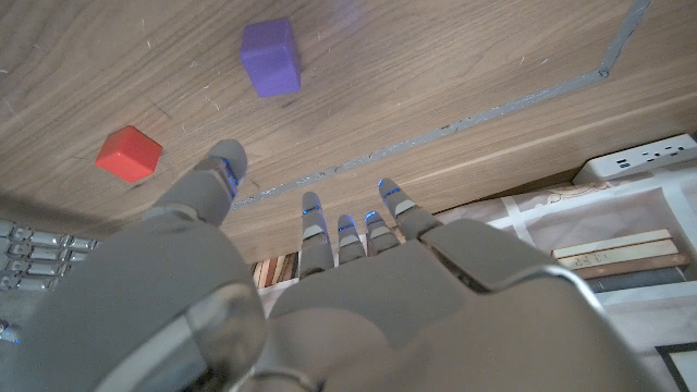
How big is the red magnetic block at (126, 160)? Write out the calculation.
Physical size ~ 5.4 cm
Edges: (119, 176), (140, 133)
Size in pixels = sqrt((140 - 119)**2 + (176 - 133)**2) = 48 px
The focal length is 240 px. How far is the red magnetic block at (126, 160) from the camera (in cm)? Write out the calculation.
Depth = focal length * physical size / size in pixels = 240 * 5.4 / 48 = 27.0 cm
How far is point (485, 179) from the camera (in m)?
0.455
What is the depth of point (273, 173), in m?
0.387
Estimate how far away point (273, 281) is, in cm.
67.2
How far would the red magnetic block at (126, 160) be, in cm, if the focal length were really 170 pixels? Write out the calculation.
Depth = focal length * physical size / size in pixels = 170 * 5.4 / 48 = 19.1 cm
